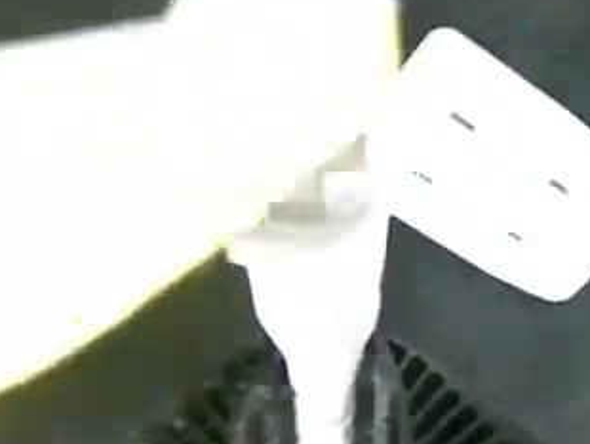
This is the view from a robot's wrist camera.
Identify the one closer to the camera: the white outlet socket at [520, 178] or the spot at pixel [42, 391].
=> white outlet socket at [520, 178]
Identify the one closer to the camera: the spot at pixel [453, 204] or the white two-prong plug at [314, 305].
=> white two-prong plug at [314, 305]
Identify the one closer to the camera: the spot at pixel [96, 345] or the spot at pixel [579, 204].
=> spot at pixel [579, 204]
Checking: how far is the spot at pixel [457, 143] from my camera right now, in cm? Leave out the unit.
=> 14.4
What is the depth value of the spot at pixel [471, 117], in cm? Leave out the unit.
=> 14.4
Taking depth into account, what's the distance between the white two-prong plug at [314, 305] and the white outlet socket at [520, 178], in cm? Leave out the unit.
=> 4.7
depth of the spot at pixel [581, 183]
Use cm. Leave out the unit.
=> 14.7
